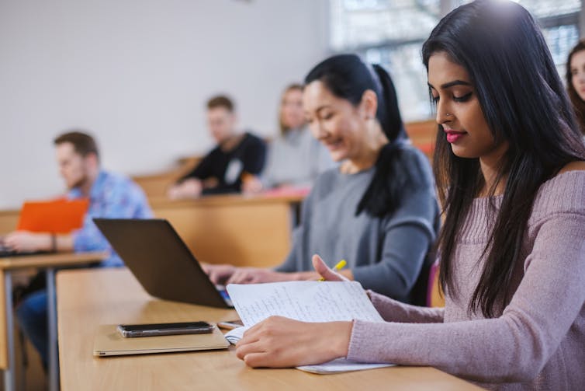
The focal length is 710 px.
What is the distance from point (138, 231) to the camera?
142 centimetres

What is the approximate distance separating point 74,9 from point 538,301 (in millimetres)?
4973

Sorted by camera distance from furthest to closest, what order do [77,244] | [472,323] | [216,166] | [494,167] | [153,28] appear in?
[153,28]
[216,166]
[77,244]
[494,167]
[472,323]

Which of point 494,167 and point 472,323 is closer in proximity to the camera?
point 472,323

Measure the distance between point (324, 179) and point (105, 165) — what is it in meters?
3.76

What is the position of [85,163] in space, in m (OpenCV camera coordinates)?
(-0.97, -0.15, 3.32)

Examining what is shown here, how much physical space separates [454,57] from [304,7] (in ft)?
17.7

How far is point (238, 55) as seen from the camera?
19.8ft

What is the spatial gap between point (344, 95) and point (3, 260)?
1.53 metres

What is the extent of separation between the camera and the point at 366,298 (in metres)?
1.10

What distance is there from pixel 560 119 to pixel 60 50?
15.5ft

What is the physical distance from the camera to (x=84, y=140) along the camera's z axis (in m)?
3.38

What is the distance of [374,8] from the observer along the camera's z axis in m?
5.86

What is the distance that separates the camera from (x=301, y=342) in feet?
2.80

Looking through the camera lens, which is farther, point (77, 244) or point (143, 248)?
point (77, 244)

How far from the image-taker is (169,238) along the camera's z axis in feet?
4.33

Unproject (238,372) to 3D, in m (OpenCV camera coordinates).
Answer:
(-0.06, 0.21, 0.86)

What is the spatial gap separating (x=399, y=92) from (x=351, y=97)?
400cm

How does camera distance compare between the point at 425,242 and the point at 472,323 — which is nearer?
the point at 472,323

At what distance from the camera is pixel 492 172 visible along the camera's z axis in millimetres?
1074

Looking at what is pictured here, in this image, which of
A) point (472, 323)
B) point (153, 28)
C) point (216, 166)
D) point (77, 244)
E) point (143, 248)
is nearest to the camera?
point (472, 323)

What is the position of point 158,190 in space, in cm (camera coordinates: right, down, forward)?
(-105, -4, 557)

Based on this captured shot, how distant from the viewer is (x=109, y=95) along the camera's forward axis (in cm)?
538
